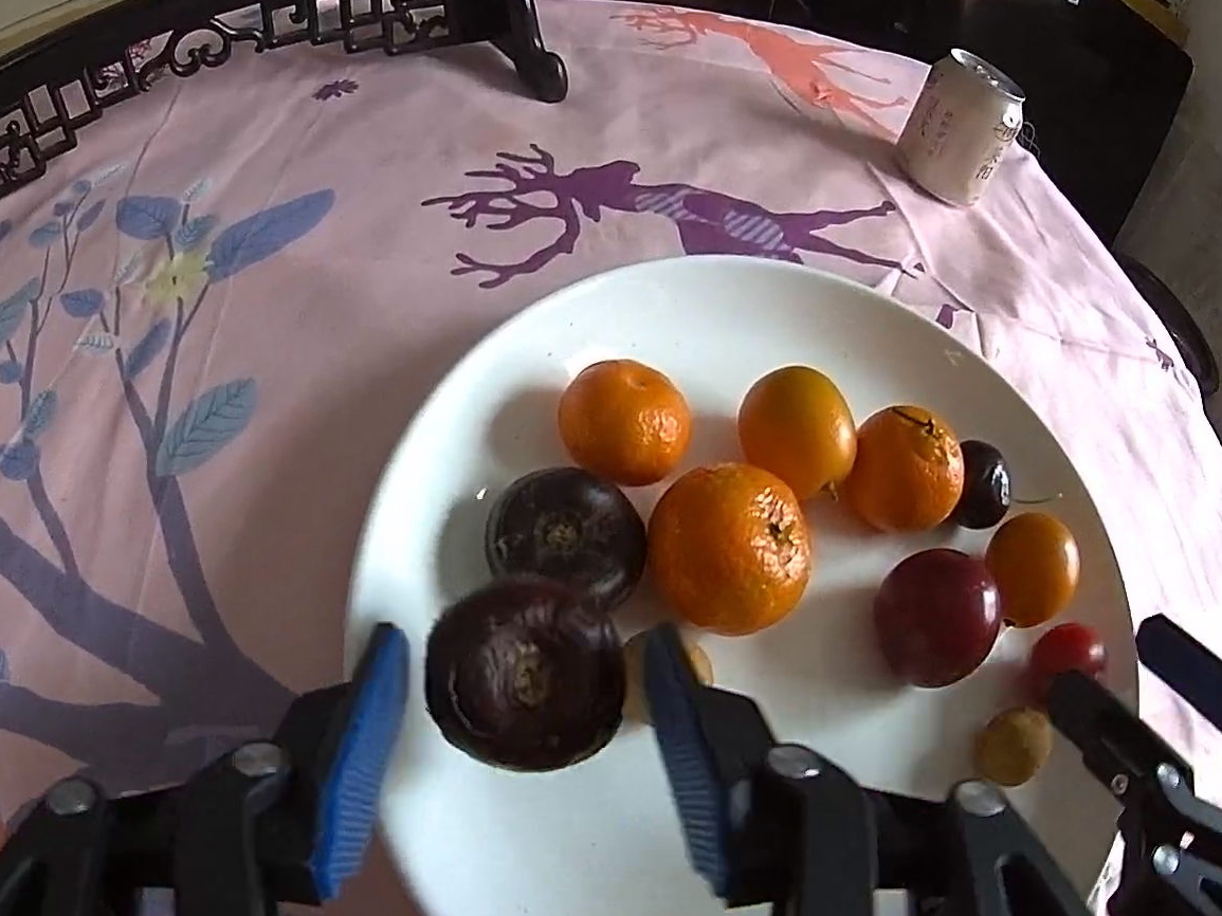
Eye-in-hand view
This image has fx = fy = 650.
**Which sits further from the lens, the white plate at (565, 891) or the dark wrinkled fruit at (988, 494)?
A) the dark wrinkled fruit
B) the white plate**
A

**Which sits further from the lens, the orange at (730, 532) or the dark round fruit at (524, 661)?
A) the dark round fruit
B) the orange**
B

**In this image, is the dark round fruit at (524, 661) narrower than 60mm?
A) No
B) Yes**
B

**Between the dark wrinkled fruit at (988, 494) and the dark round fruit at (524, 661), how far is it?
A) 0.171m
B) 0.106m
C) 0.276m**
A

